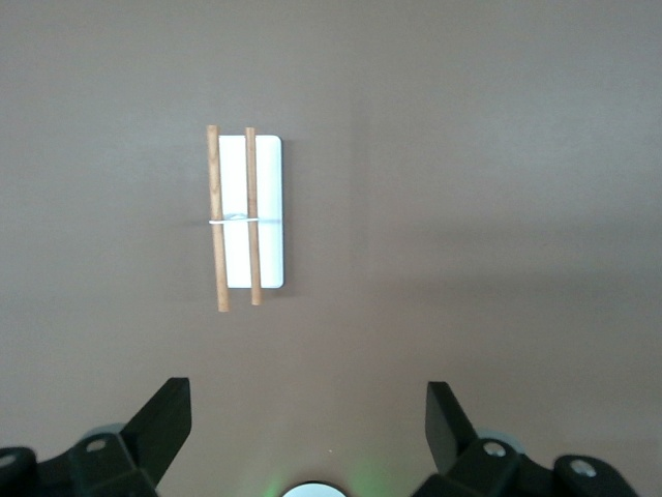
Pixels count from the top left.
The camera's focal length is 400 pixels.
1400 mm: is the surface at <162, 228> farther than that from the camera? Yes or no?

no

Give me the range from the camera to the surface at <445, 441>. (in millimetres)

127

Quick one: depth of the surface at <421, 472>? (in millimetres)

715

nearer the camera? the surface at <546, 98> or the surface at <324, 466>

surface at <546, 98>

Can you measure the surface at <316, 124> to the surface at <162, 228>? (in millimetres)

297

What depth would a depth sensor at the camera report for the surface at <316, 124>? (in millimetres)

618

